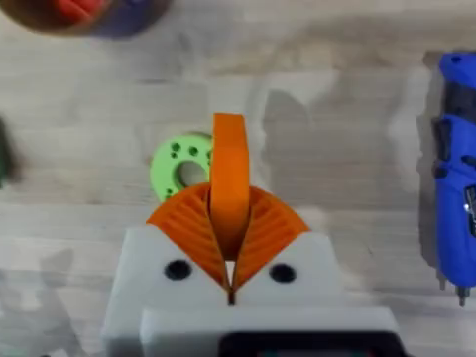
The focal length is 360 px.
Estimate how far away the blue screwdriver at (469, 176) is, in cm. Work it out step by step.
Real size ≈ 20.3 cm
Edge pixels: (468, 52), (471, 287)
Size in the image = √((471 − 468)² + (287 − 52)²) = 235 px
Distance = focal length × real size / size in the image = 360 × 20.3 / 235 = 31.1 cm
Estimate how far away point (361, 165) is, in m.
0.360
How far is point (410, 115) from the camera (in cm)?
34.0
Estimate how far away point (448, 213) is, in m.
0.318
